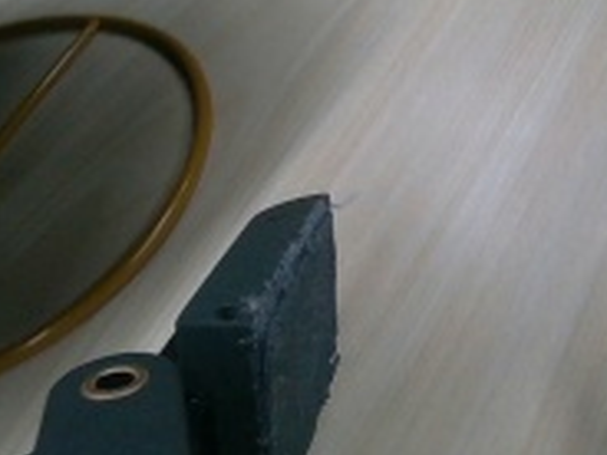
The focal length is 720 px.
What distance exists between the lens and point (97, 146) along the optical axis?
25.6cm

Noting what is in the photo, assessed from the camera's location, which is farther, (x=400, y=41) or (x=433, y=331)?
(x=400, y=41)

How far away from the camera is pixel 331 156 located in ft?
0.735

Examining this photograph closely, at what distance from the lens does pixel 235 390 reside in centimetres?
7.6

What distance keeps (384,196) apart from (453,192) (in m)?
0.020

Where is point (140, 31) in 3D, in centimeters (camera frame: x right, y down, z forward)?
(-5.9, -7.3, 28.3)

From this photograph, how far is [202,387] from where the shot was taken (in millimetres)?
77

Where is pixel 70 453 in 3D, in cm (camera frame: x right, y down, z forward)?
(-1.9, 1.9, 6.5)

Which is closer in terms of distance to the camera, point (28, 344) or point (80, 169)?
point (28, 344)

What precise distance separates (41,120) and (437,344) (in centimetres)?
16.8

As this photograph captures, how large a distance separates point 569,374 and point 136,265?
4.91 inches

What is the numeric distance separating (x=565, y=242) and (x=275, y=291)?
0.124 meters

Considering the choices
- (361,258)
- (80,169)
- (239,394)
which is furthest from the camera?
(80,169)

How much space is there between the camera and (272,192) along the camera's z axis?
222 mm

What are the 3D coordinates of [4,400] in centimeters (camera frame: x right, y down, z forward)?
(-7.5, 4.5, 20.7)

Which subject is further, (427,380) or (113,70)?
(113,70)

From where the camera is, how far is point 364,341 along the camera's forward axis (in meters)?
0.184

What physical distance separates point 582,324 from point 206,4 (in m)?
0.195

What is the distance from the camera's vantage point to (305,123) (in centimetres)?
23.6

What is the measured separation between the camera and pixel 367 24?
0.839 ft

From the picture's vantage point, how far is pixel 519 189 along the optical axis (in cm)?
19.6

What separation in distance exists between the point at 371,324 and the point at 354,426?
0.027m

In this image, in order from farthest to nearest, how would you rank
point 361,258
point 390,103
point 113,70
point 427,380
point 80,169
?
point 113,70, point 80,169, point 390,103, point 361,258, point 427,380
